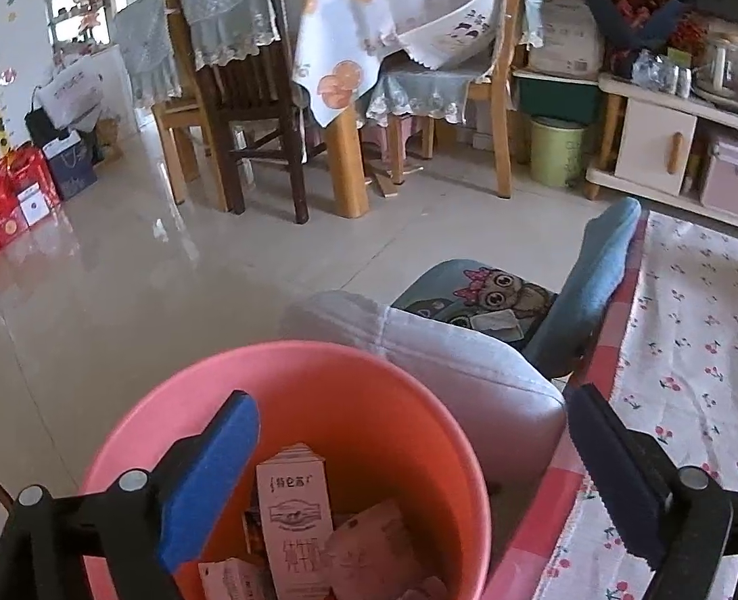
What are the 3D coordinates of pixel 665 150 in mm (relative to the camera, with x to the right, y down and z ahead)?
(922, -465, 992)

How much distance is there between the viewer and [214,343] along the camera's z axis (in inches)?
39.65

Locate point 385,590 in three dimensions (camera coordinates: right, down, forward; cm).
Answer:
(0.6, 20.5, 24.0)

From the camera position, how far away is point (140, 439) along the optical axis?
208 millimetres

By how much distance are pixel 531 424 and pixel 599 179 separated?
126.5cm

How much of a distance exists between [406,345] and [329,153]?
108.0 centimetres

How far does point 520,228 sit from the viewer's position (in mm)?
1199

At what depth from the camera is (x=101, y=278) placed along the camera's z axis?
133.6cm

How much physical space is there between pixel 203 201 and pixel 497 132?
1.23 m

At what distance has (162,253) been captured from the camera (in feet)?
4.58

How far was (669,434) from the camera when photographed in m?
0.20

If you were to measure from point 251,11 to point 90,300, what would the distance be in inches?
42.53

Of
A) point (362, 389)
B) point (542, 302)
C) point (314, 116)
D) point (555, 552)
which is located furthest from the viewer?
point (314, 116)

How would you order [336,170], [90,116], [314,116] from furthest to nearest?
[90,116], [336,170], [314,116]

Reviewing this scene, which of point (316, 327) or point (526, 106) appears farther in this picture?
point (526, 106)

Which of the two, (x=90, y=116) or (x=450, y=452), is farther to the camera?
(x=90, y=116)

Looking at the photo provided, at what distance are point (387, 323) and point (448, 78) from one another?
1.11m

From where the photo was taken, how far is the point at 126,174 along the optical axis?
223.6 centimetres

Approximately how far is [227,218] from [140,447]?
141.2 centimetres

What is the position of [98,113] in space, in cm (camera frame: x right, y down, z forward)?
(-195.2, -126.1, 225.0)

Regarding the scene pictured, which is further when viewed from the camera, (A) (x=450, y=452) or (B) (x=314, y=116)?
(B) (x=314, y=116)

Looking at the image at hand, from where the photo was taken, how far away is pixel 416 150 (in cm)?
167.8

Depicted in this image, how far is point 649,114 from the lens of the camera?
96.2 cm
